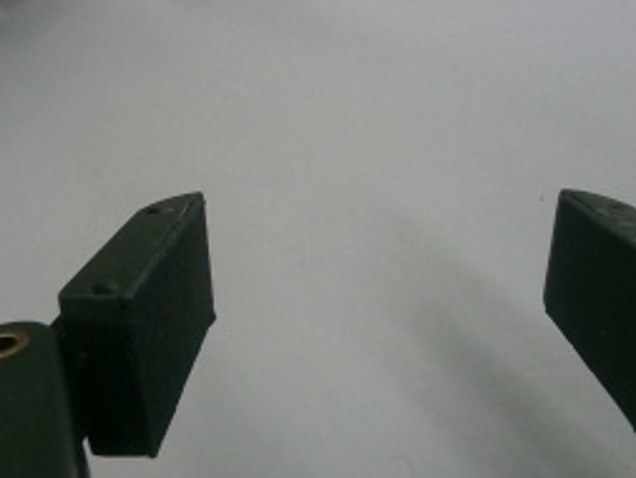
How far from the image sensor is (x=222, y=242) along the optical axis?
20.1 centimetres

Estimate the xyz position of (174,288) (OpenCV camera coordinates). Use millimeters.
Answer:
(-22, 8, 87)

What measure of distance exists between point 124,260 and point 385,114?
149mm

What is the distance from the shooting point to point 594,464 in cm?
12.3

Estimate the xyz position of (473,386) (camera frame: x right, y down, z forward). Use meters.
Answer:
(0.041, 0.039, 0.143)

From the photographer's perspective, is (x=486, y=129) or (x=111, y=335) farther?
(x=486, y=129)

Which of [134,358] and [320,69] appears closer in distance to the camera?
[134,358]

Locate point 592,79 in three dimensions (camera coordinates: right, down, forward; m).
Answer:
(0.095, -0.055, 0.184)

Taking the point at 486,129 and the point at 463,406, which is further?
the point at 486,129

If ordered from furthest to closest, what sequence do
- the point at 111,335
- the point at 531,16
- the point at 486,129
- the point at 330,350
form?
the point at 531,16
the point at 486,129
the point at 330,350
the point at 111,335

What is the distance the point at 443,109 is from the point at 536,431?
0.117 meters

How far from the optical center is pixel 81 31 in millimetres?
330

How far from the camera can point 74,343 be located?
0.073 m

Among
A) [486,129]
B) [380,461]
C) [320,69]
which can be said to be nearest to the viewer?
[380,461]

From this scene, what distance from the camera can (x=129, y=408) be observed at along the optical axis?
75mm

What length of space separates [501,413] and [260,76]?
177mm

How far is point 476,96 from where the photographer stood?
198 mm

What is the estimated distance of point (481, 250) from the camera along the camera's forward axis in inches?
6.45

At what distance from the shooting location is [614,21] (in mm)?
195

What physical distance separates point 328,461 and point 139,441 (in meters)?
0.080

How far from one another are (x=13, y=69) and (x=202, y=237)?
30.0 cm

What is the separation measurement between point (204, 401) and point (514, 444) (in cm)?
9.0

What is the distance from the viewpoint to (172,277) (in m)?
0.085
